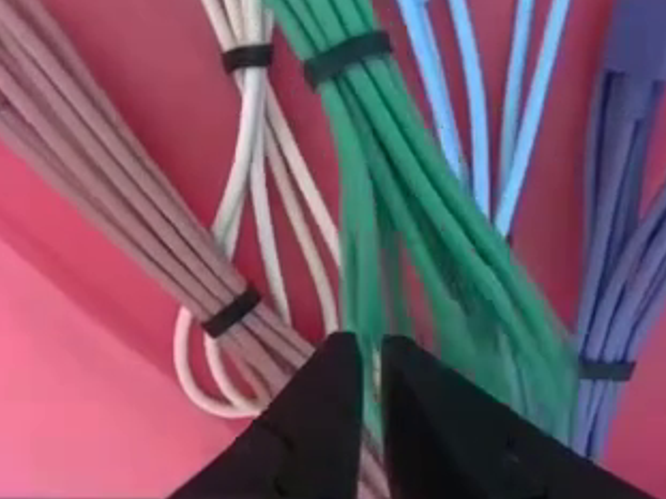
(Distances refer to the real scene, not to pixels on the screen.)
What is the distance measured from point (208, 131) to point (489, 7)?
0.066 m

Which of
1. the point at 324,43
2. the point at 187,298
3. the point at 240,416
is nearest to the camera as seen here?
the point at 324,43

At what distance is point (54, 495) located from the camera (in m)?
0.185

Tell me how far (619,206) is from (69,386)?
13.7 centimetres

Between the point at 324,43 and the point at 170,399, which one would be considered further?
the point at 170,399

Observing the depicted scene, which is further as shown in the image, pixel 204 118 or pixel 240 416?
pixel 240 416

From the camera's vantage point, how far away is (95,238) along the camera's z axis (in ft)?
0.535

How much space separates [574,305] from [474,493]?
0.112 meters

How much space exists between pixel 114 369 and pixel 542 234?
0.109m

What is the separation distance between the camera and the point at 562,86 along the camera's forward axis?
0.152 metres

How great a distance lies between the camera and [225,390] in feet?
0.551

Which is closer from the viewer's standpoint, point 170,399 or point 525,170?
point 525,170

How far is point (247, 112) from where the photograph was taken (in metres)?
0.146

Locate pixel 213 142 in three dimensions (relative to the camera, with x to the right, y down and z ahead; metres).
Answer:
(-0.027, -0.024, 0.156)

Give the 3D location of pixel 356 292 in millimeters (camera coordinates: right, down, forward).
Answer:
(5, 9, 142)

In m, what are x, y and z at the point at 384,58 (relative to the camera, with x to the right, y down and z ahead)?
(0.010, -0.036, 0.134)

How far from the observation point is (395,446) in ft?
0.309

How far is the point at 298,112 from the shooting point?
15.3cm

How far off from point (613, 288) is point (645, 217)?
16 millimetres

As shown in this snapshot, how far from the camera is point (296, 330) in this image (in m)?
0.165

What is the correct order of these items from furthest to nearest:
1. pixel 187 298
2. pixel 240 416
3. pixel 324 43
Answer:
pixel 240 416 → pixel 187 298 → pixel 324 43

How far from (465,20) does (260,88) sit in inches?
1.74

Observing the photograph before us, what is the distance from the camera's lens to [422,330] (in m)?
0.152
